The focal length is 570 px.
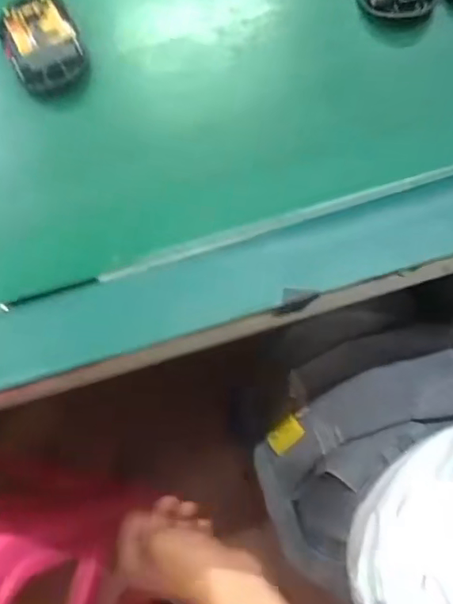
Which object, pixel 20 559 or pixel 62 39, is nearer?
pixel 62 39

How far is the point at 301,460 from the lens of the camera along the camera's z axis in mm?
557

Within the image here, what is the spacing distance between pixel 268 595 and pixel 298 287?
0.232 m

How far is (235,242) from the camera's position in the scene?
0.387 meters

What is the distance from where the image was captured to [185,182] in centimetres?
58.0

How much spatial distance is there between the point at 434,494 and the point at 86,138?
439mm

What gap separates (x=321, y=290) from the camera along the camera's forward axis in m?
0.369

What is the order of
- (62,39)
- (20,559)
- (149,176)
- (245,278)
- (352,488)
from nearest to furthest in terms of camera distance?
1. (245,278)
2. (62,39)
3. (352,488)
4. (149,176)
5. (20,559)

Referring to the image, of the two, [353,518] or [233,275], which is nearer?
[233,275]

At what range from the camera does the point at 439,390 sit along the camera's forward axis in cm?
49.6

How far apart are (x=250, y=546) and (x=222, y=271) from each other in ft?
2.636

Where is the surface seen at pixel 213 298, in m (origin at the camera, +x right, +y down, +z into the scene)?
(-0.009, -0.003, 0.372)

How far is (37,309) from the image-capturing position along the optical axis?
37.1 centimetres

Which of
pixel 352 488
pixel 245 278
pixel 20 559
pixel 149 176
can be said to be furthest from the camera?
pixel 20 559

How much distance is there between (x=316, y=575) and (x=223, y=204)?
0.364m

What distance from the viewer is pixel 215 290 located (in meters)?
0.373

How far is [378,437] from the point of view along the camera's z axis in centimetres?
48.5

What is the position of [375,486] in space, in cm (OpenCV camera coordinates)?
(12.2, 15.0, 46.8)

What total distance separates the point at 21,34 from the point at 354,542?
18.89 inches

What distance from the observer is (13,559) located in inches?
25.29

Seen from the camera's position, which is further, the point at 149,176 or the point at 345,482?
the point at 149,176

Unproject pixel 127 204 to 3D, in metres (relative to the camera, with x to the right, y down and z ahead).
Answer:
(-0.102, -0.101, 0.578)

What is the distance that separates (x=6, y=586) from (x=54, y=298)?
1.494ft
